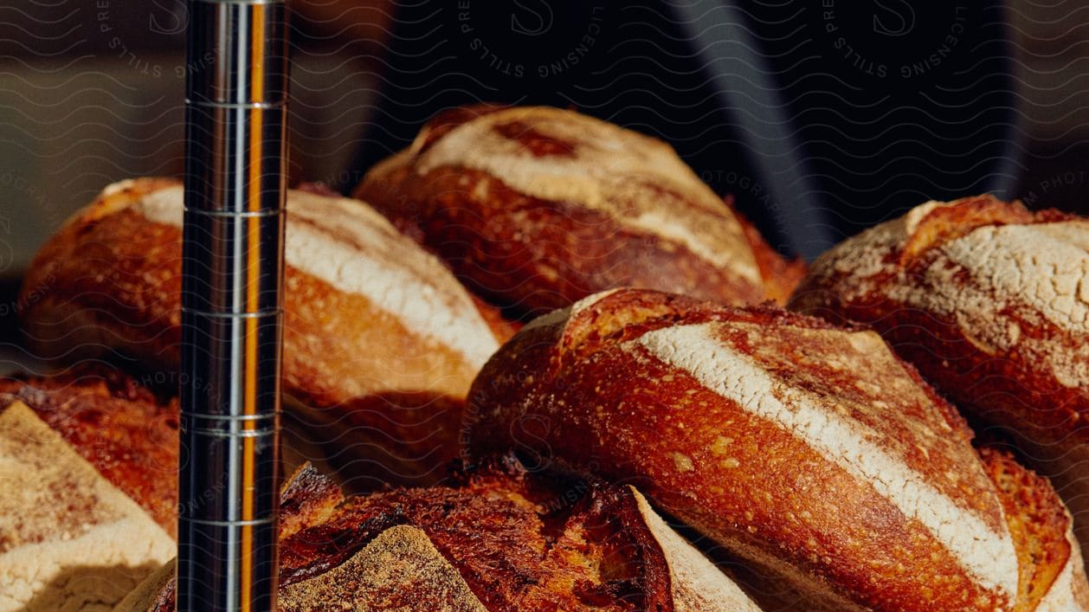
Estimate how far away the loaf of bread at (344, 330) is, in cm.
135.6
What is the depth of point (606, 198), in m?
1.41
